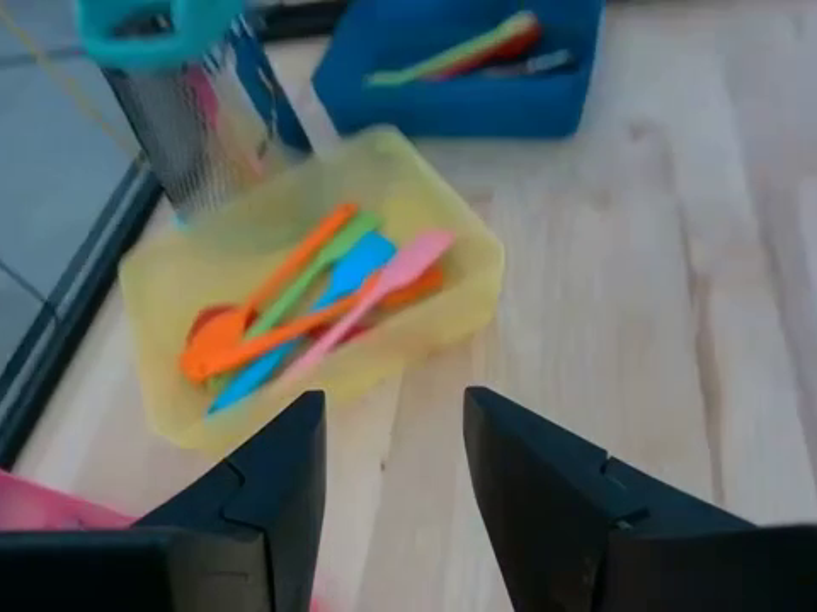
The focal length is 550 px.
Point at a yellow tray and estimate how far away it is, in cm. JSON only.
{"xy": [194, 269], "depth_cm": 47.5}
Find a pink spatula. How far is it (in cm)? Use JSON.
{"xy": [419, 255], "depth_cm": 42.8}
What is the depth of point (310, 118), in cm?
60.6
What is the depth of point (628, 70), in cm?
52.2
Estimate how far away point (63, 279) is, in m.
1.861
